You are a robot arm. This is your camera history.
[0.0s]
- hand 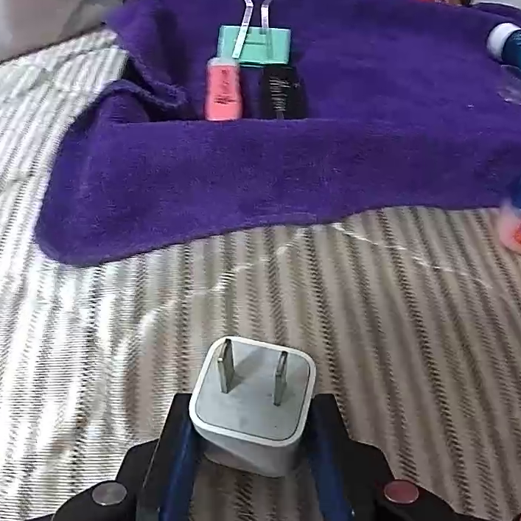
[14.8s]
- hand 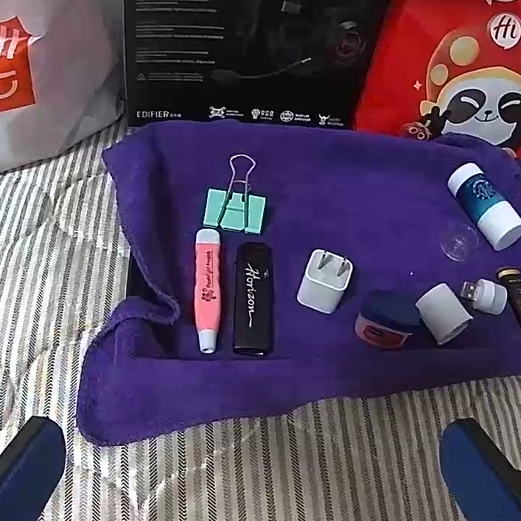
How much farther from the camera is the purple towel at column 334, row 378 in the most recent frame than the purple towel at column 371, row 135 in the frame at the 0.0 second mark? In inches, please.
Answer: 3.2
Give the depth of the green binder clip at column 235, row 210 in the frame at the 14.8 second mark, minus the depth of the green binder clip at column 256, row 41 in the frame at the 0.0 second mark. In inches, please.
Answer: 2.8
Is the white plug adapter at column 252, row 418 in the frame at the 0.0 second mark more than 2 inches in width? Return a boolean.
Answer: false
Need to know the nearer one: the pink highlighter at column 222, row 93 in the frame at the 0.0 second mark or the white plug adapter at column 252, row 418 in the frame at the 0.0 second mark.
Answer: white plug adapter
